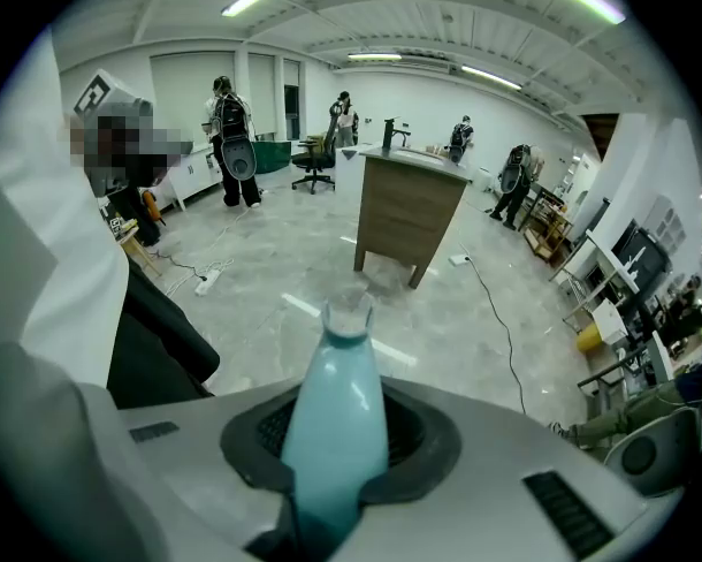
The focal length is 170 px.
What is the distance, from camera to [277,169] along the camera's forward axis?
3004 millimetres

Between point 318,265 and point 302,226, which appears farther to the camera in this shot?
point 302,226

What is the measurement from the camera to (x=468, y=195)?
2802 millimetres

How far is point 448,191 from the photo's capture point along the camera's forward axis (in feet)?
2.169

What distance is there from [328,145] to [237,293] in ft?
6.676

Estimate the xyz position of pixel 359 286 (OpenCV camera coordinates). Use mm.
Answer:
(56, 34, 1121)

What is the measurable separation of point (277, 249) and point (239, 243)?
39.7cm

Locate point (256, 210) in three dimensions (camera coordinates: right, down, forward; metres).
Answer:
(-1.087, -0.827, 1.778)

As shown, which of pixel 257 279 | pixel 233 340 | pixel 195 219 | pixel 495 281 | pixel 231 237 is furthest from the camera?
pixel 195 219

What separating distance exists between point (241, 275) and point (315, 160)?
166.6 cm

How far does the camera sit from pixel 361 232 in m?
0.975

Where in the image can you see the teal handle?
(335, 417)

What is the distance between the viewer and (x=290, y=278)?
1128 millimetres

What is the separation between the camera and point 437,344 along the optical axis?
87.5 centimetres

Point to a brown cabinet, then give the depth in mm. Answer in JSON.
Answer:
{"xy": [406, 217], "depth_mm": 820}

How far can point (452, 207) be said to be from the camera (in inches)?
27.54

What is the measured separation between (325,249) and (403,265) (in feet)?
2.027

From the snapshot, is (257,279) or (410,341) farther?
(257,279)

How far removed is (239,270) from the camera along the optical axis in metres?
1.152
